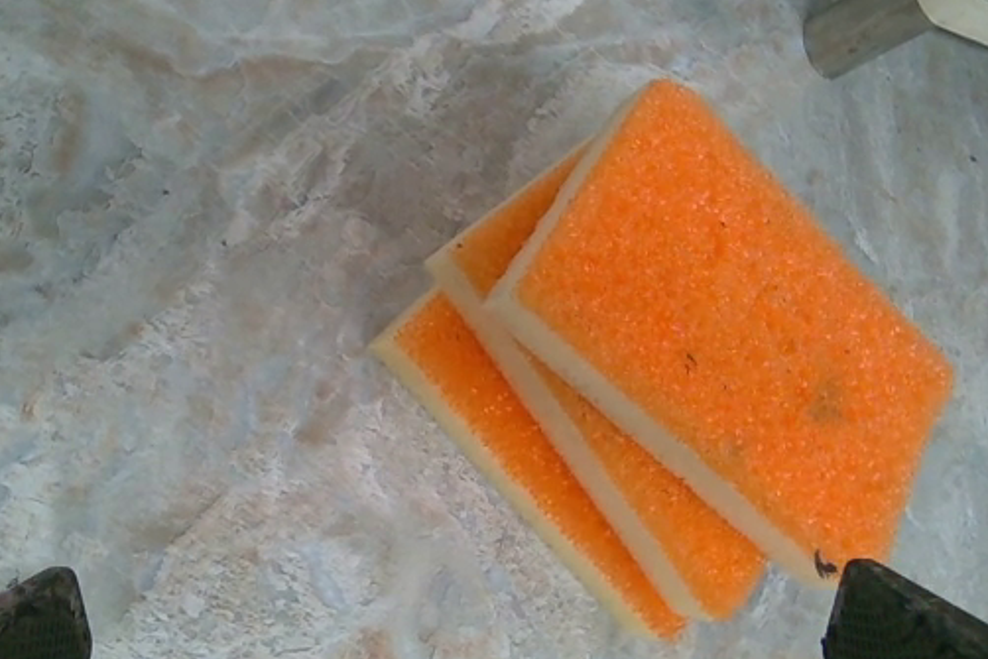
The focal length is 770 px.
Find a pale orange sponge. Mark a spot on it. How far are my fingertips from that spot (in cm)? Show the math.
Where the fingertips would meet: pixel (457, 607), depth ≈ 9.6 cm
Pale orange sponge: pixel (678, 288), depth ≈ 16.9 cm
Forward = object depth − fingertip depth = 16.9 − 9.6 = 7.3 cm
Right of the fingertips ≈ 4.9 cm
Down from the fingertips ≈ -4.5 cm
Distance = √(forward² + right² + down²) = √(7.3² + 4.9² + (-4.5)²) = 9.9 cm
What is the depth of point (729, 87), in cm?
27.2
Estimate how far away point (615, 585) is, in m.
0.208
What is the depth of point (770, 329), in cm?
17.9
